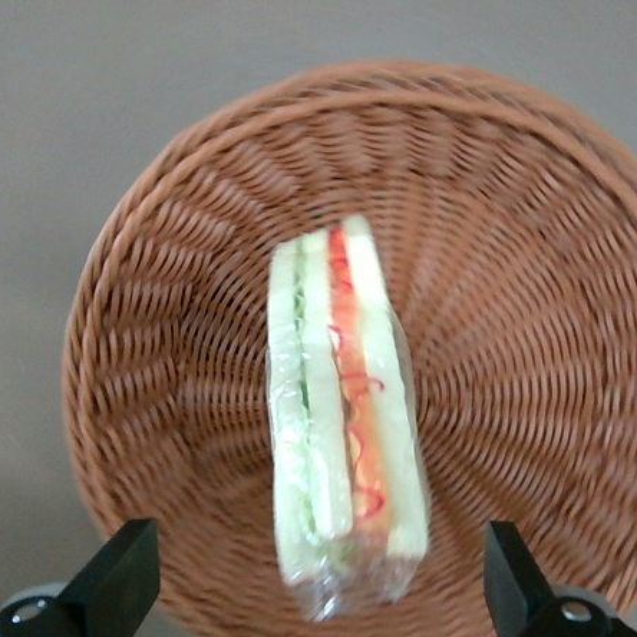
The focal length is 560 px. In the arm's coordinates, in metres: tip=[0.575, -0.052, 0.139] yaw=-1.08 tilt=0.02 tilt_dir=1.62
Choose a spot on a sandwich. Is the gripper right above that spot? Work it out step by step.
Sandwich: pixel (340, 415)
Going straight down, the gripper lands at: (329, 509)
Error right in the image ≈ 0.003 m
Error up in the image ≈ 0.025 m
Image right, in the arm's axes = (cos(yaw), sin(yaw)) = (cos(-1.08), sin(-1.08)) = (0.471, -0.882)
Image up, in the arm's axes = (-sin(yaw), cos(yaw)) = (0.882, 0.471)
Move = error right · image right + error up · image up = 0.003 · (0.471, -0.882) + 0.025 · (0.882, 0.471) = (0.023, 0.009) m
Target = tip + move = (0.575, -0.052) + (0.023, 0.009) = (0.598, -0.043) m
Distance to move = √(0.023² + 0.009²) = 0.025 m
Lined up (within 0.02 m)? 0.025 ≥ 0.02, so no
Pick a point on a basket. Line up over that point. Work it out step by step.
Basket: pixel (548, 345)
Going straight down, the gripper lands at: (329, 509)
Error right in the image ≈ 0.102 m
Error up in the image ≈ 0.036 m
Image right, in the arm's axes = (cos(yaw), sin(yaw)) = (cos(-1.08), sin(-1.08)) = (0.471, -0.882)
Image up, in the arm's axes = (-sin(yaw), cos(yaw)) = (0.882, 0.471)
Move = error right · image right + error up · image up = 0.102 · (0.471, -0.882) + 0.036 · (0.882, 0.471) = (0.080, -0.073) m
Target = tip + move = (0.575, -0.052) + (0.080, -0.073) = (0.655, -0.125) m
Distance to move = √(0.080² + (-0.073)²) = 0.108 m
Lined up before moving (within 0.02 m)? 0.108 ≥ 0.02, so no
